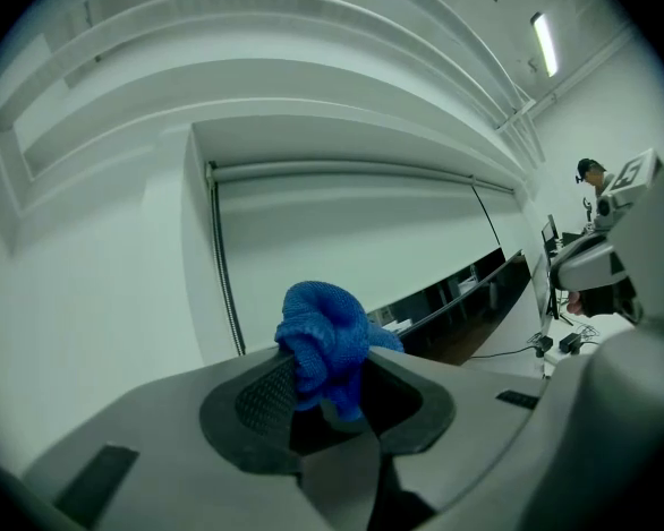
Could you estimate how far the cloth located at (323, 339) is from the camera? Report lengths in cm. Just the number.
8.7
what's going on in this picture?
a gripper is holding a crumpled blue cloth in a white room, with a roller blind mostly covering a window behind it and a person in a dark cap off to the right.
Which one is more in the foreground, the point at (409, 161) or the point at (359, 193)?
point at (359, 193)
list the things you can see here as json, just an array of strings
["blue cloth", "gripper with dark jaws", "white roller blind", "blind chain", "window", "white walls", "ceiling light", "person in a dark cap", "white robotic equipment", "black cables"]
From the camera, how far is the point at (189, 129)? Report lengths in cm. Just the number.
29.4
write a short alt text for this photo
a robot gripper holds a bunched-up blue cloth in front of a window with a white roller blind.
